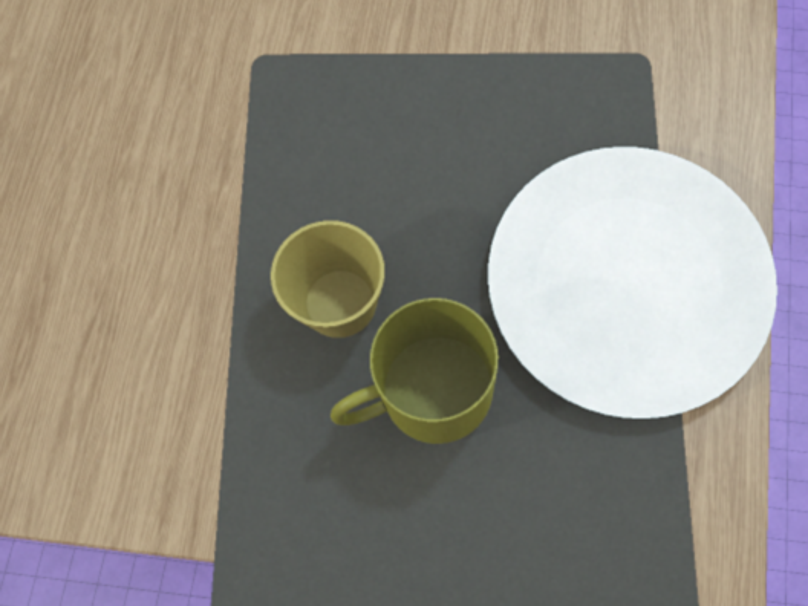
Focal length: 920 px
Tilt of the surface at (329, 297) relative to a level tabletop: 0°
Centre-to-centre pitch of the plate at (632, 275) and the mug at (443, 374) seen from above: 193 mm
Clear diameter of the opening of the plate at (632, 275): 244 mm
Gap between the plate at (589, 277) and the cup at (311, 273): 93 mm
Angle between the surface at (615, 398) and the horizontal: 22°
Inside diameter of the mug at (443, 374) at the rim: 93 mm
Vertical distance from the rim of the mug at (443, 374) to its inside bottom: 95 mm
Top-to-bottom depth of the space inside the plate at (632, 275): 16 mm
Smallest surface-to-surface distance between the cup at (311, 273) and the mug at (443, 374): 24 mm
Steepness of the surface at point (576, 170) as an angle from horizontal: 23°
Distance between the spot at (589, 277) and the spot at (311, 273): 243 mm
